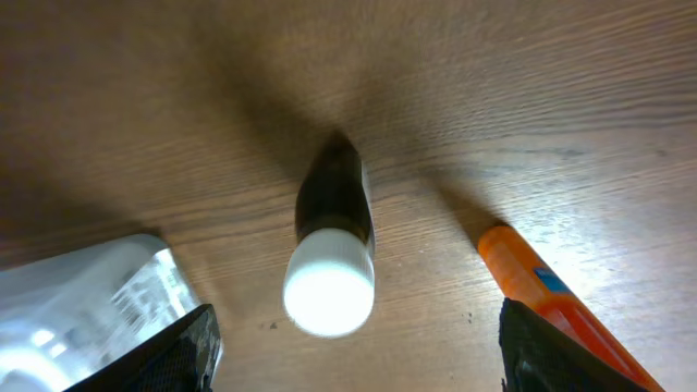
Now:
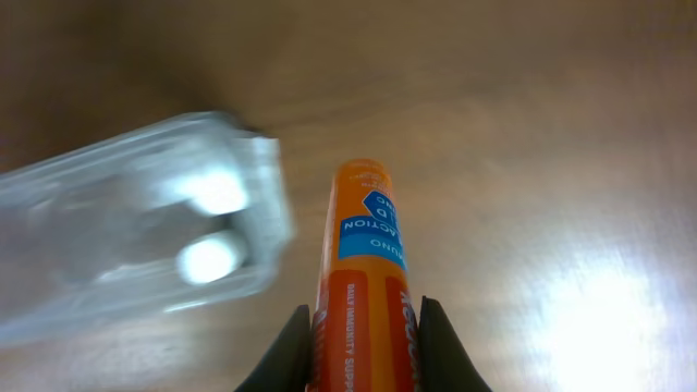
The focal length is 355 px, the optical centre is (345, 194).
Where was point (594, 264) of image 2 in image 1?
hidden
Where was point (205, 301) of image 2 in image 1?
out of view
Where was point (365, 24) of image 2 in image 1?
[312, 88]
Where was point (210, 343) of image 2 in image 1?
out of view
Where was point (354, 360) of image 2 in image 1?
moved
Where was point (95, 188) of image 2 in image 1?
out of view
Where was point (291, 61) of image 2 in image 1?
[205, 141]
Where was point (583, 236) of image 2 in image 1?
hidden
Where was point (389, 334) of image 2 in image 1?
on the gripper
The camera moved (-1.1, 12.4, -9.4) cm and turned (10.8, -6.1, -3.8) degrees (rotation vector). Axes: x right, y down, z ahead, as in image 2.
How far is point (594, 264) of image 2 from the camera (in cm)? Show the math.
Match in image 1: hidden, so can't triangulate
Depth by eye ≈ 30.5 cm
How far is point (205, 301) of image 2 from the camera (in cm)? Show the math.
Match in image 1: out of view, so can't triangulate
Depth by eye ≈ 37.1 cm
